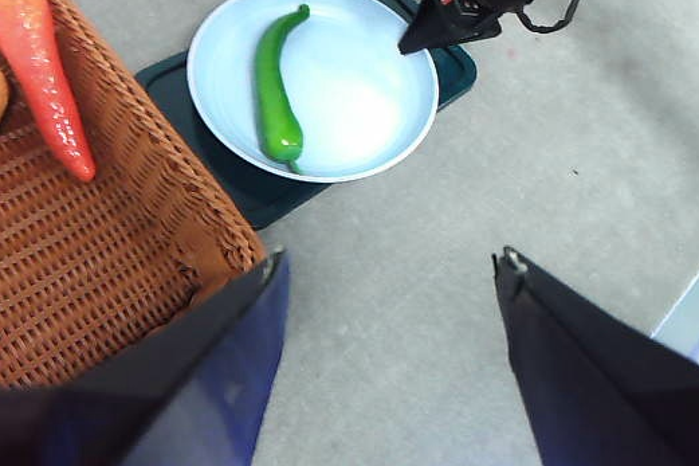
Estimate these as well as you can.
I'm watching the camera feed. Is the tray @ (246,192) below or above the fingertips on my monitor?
Above.
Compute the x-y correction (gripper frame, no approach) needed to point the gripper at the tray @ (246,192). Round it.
11 centimeters to the left / 12 centimeters down.
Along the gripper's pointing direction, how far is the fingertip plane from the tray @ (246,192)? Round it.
30 centimeters.
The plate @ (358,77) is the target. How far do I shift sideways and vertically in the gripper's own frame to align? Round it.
3 centimeters to the left / 6 centimeters down.
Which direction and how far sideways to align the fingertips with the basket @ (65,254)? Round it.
22 centimeters to the left.
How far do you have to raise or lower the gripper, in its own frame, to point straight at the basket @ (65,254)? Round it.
14 centimeters down.
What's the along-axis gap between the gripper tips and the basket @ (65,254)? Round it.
24 centimeters.
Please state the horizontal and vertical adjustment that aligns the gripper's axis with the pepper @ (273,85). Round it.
10 centimeters to the left / 5 centimeters down.
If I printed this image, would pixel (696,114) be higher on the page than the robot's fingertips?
Yes.
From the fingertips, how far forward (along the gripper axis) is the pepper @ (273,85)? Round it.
36 centimeters.
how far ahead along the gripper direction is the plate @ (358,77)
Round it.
41 centimeters.
